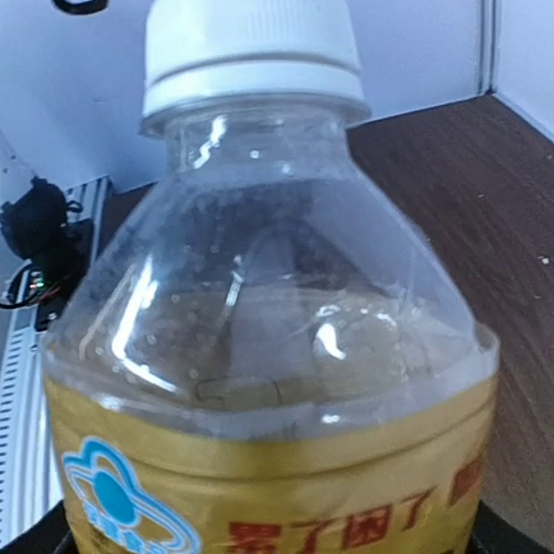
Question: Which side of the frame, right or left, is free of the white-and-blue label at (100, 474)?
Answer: right

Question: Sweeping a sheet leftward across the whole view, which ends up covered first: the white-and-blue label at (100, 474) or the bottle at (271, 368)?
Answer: the bottle

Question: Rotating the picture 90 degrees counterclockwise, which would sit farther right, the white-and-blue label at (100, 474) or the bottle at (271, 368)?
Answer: the white-and-blue label

